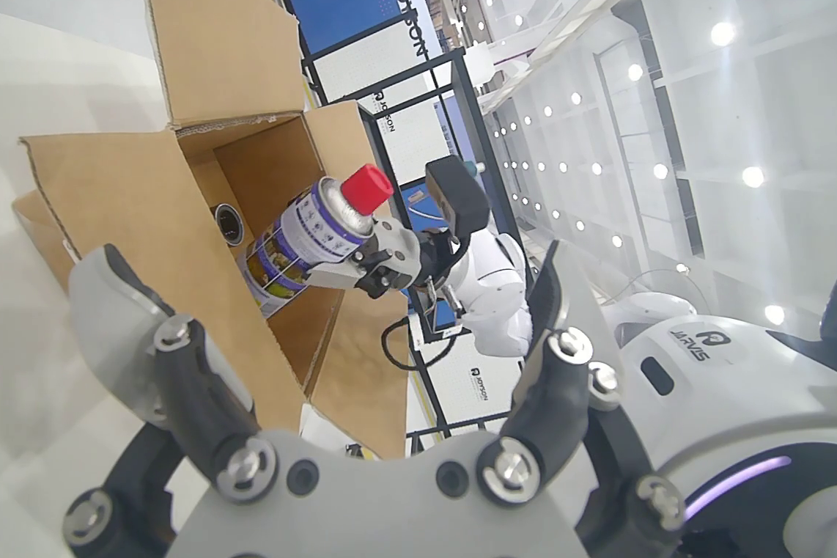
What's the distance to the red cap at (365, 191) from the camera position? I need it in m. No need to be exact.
Estimated at 0.27 m.
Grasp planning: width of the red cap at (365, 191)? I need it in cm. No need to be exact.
Probably around 4 cm.
